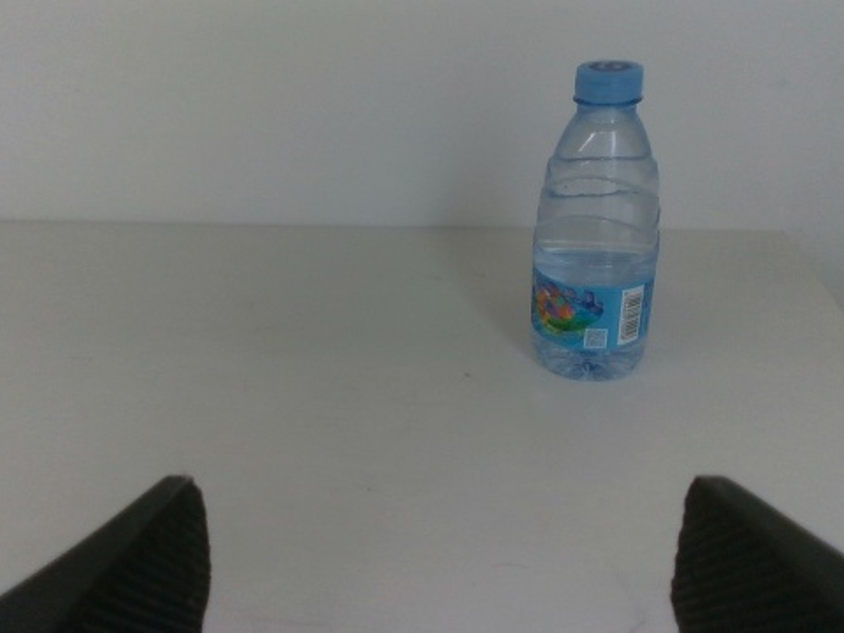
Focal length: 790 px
How far to go forward till I'm level with the blue cap? Round it.
The blue cap lies ahead of the gripper tips, along the gripper axis, by 0.29 m.
What horizontal-and-vertical displacement aligns the gripper with the blue cap? Round it.
Centering the claw on the blue cap means moving it 0.09 m right and 0.04 m up.
